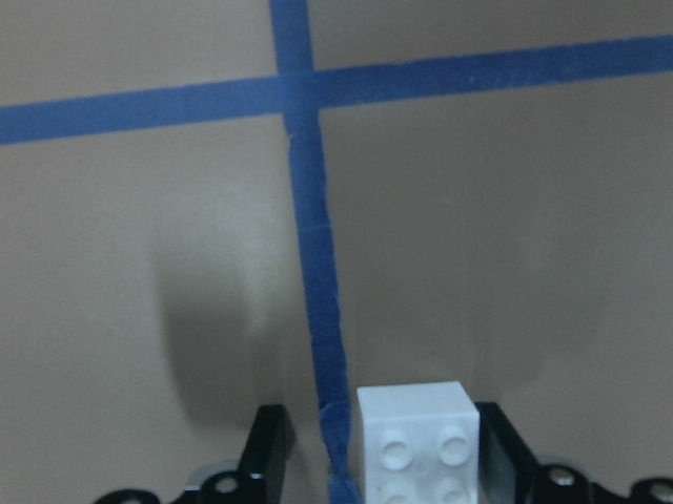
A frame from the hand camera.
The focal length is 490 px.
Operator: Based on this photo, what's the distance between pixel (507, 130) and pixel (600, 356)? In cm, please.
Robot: around 7.8 centimetres
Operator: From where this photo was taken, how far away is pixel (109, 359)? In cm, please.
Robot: around 14.8 centimetres
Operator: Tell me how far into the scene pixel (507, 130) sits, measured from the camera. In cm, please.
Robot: around 13.9 centimetres
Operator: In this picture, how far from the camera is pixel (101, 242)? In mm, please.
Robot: around 140 millimetres
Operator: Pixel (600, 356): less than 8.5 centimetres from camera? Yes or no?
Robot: no
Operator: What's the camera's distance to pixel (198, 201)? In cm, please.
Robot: around 13.9 centimetres
